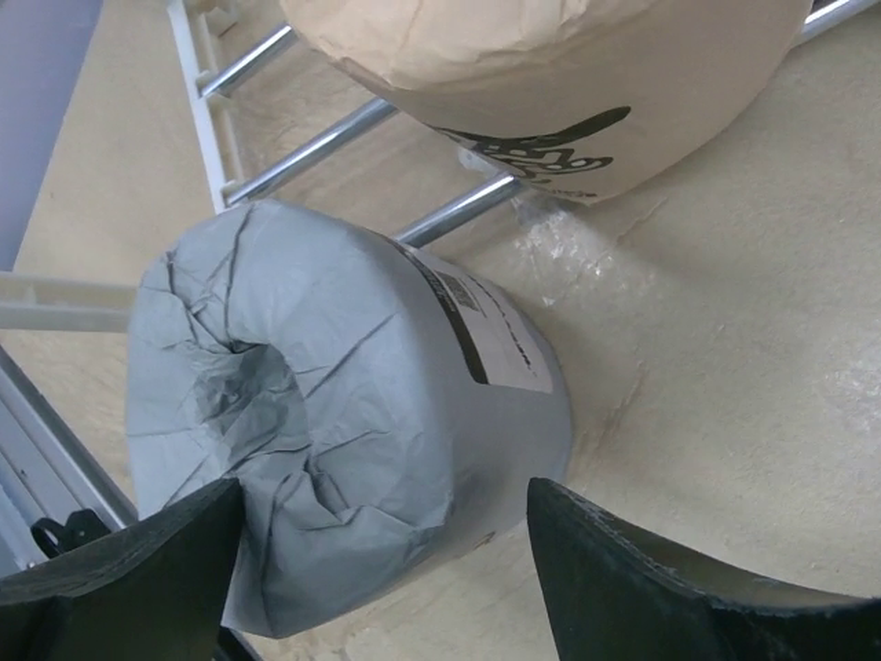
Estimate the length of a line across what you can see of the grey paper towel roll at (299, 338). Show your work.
Physical span ≈ 9.7 cm
Endpoints: (236, 210), (416, 574)
Apparent span = √((416 - 236)² + (574 - 210)²) = 406 px
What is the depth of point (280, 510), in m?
0.13
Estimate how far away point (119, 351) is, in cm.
35.6
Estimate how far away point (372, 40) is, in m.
0.10
